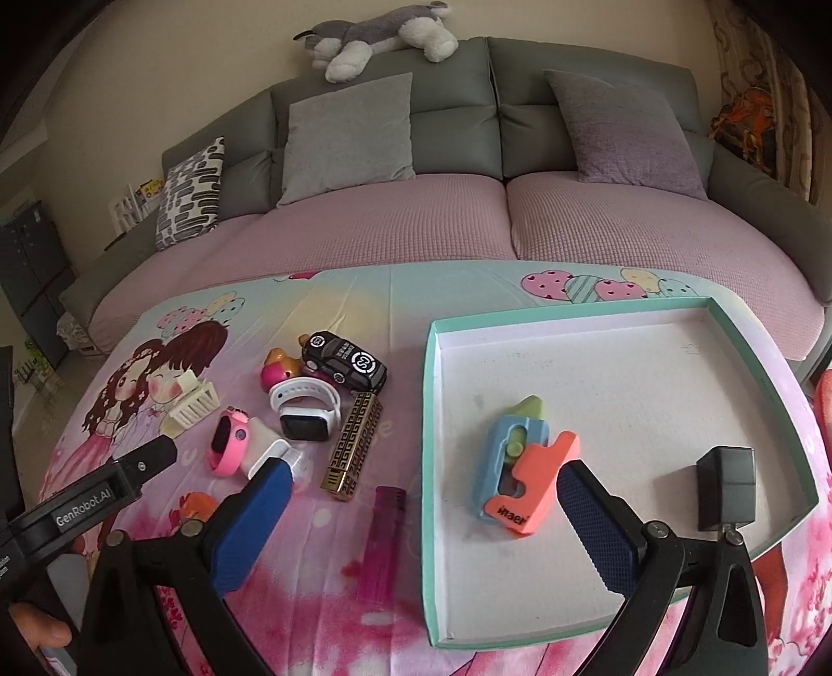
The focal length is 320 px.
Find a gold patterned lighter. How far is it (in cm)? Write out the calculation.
Location: (356, 442)
Opposite edges: (338, 440), (368, 451)
Size in pixels = √((368 - 338)² + (451 - 440)²) = 32 px
Actual size ≈ 2.3 cm
Depth = focal length × actual size / size in pixels = 320 × 2.3 / 32 = 23.0 cm
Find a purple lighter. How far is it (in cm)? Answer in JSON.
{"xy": [382, 545], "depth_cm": 16.9}
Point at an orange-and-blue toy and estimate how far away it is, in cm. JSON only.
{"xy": [520, 468], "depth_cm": 17.3}
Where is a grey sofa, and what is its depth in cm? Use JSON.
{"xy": [468, 104], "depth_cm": 71.9}
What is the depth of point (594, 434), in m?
0.194
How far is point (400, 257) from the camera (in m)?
0.456
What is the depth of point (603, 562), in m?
0.069
